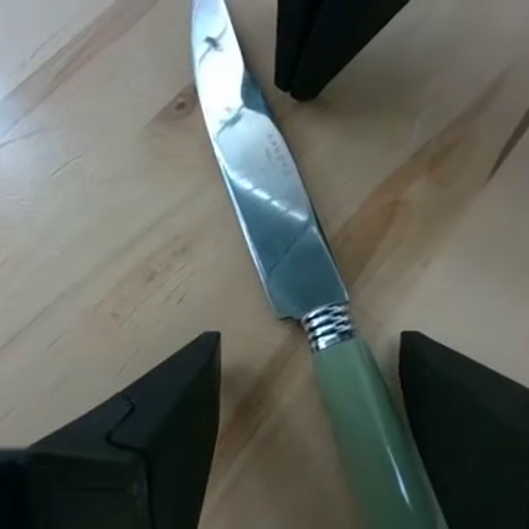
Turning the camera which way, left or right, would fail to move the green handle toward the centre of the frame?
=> left
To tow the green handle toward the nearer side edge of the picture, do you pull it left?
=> no
